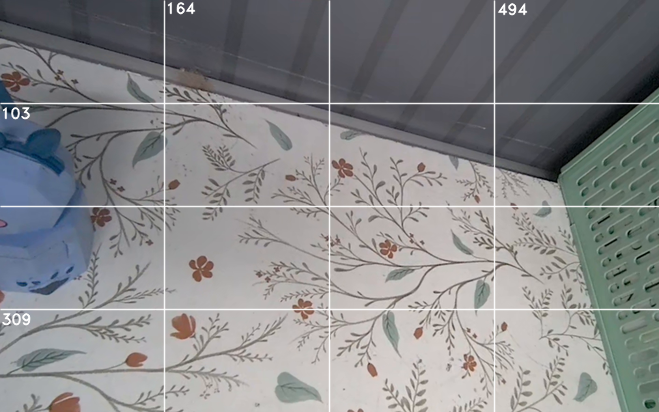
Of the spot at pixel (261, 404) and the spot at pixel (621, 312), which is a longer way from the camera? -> spot at pixel (621, 312)
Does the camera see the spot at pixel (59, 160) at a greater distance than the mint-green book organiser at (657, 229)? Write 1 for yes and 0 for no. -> 0
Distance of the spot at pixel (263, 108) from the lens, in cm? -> 39.1
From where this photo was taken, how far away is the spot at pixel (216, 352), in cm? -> 28.4
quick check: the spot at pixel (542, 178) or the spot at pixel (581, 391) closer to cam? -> spot at pixel (581, 391)
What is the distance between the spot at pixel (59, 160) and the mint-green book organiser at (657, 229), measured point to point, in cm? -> 42.2
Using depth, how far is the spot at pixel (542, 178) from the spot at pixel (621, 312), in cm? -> 15.1
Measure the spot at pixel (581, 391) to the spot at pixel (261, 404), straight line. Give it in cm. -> 26.9
